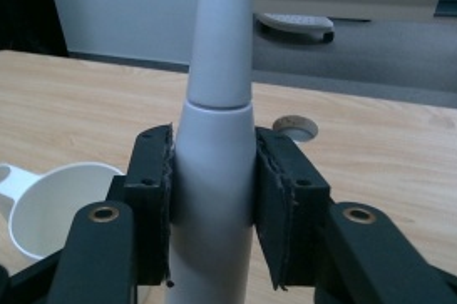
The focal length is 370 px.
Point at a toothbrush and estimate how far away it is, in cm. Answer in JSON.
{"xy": [211, 152], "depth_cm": 8.6}
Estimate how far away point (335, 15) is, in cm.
130.0
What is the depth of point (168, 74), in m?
0.537
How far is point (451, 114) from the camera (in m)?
0.400
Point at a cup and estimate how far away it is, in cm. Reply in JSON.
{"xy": [52, 209], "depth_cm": 25.1}
